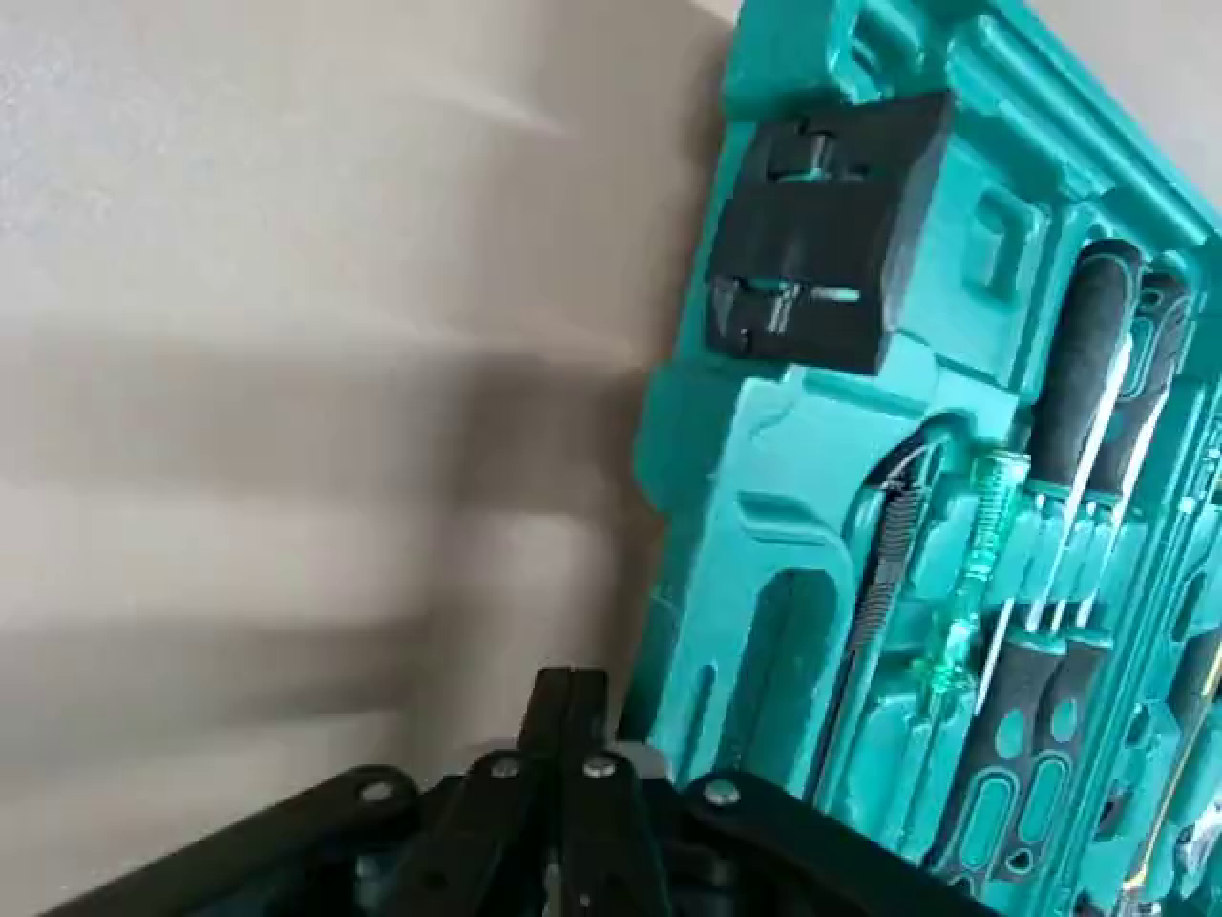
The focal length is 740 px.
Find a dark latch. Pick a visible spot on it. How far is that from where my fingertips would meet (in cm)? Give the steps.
Where the fingertips would meet: pixel (575, 709), depth: about 15.6 cm
Dark latch: pixel (831, 230), depth: about 12.7 cm
Forward = object depth - fingertip depth = 12.7 - 15.6 = -2.9 cm
Right of the fingertips: about 4.6 cm
Down from the fingertips: about -9.2 cm
Straight-line distance = sqrt(forward^2 + right^2 + down^2) = sqrt((-2.9)^2 + 4.6^2 + (-9.2)^2) = 10.7 cm
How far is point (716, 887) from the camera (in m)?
0.101
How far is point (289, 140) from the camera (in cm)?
14.0
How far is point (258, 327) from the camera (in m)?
0.145
